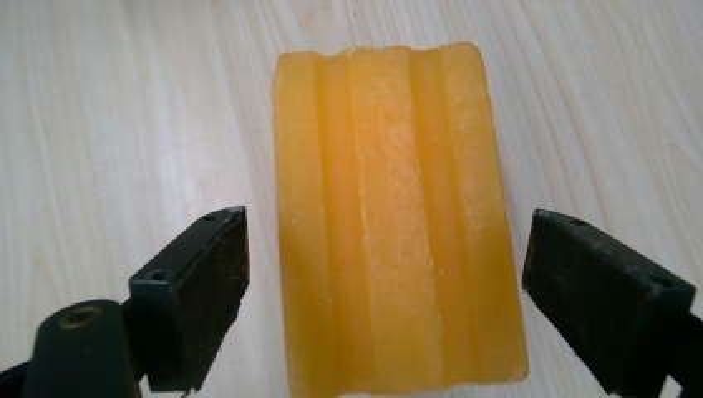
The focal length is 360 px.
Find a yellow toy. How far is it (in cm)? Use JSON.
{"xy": [398, 216], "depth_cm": 11.0}
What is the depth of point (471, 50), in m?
0.12
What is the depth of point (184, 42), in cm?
21.0
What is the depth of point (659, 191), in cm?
19.9
